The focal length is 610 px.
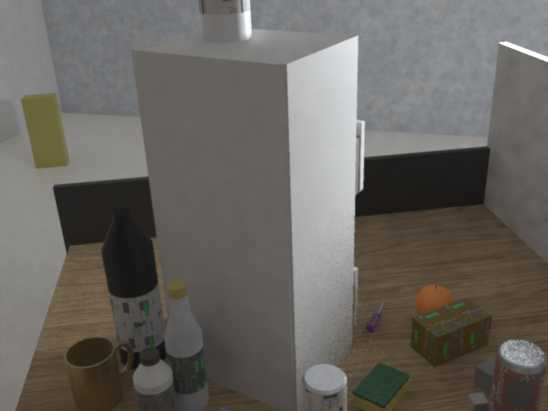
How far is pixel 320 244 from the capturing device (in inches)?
37.18

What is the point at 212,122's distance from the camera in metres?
0.85

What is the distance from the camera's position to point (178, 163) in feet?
3.01

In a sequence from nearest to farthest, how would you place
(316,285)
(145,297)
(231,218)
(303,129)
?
(303,129)
(231,218)
(316,285)
(145,297)

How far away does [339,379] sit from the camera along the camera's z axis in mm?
895

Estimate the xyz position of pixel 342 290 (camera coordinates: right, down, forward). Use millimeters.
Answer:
(119, 146, 1060)

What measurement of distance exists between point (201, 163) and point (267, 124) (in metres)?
0.14

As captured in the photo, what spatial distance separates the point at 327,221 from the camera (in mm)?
951

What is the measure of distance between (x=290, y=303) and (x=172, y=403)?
256mm

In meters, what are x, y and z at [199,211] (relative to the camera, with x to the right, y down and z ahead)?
(-0.113, 0.009, 0.934)

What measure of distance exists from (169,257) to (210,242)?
0.10 metres

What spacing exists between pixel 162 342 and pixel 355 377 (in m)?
0.35

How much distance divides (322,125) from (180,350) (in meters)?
0.41

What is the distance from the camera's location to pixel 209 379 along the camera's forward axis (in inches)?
42.66

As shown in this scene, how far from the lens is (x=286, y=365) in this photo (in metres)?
0.96

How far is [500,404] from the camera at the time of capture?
90.5 centimetres

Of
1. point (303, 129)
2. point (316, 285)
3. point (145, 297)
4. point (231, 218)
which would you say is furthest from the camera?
point (145, 297)

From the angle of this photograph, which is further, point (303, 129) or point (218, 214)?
point (218, 214)

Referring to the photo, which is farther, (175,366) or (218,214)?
(175,366)

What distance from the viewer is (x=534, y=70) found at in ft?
4.49

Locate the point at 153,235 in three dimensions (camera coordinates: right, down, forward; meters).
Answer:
(-0.309, 0.077, 1.579)

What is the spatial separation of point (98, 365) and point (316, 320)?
0.36m

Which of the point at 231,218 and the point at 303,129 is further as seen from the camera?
the point at 231,218
